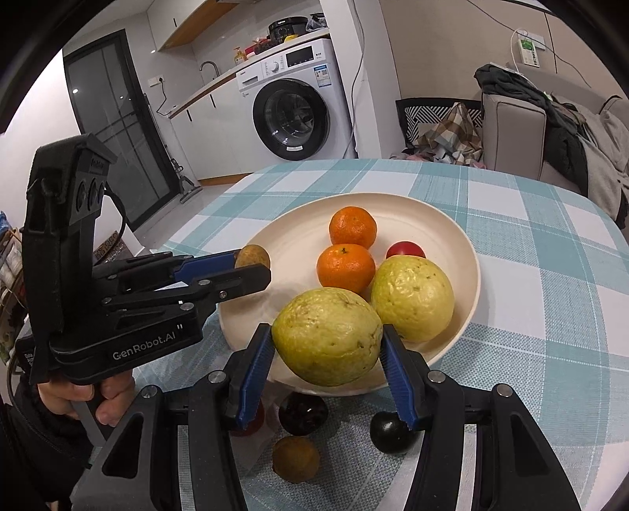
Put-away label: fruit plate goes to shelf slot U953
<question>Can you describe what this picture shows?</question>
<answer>Black grippers with blue pads reach toward a round plate of fruit on a checked tablecloth, with a kitchen area and a sofa in the background.</answer>
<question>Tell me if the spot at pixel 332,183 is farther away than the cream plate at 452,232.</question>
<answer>Yes</answer>
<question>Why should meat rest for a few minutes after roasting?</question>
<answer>Resting helps the meat hold on to its juices when it is cut.</answer>
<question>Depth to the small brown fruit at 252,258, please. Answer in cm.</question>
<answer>Around 17.2 cm</answer>
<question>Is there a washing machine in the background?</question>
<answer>Yes, a white washing machine stands under the counter.</answer>
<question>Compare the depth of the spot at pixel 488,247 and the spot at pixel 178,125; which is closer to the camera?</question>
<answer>The spot at pixel 488,247</answer>
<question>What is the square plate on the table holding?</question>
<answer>The plate is round; it holds fruit.</answer>
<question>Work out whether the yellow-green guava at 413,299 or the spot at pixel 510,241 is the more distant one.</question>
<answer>The spot at pixel 510,241</answer>
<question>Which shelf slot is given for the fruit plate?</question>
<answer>Slot U953</answer>
